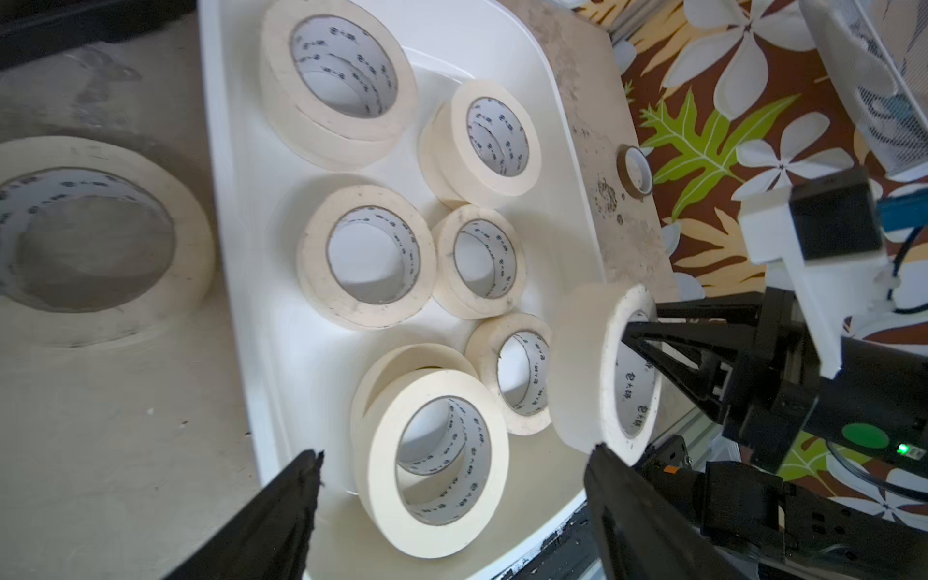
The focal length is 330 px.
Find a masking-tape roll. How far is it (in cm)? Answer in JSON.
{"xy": [478, 222], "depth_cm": 34.3}
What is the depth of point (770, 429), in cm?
18.2
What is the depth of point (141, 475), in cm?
20.5
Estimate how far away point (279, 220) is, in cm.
27.0
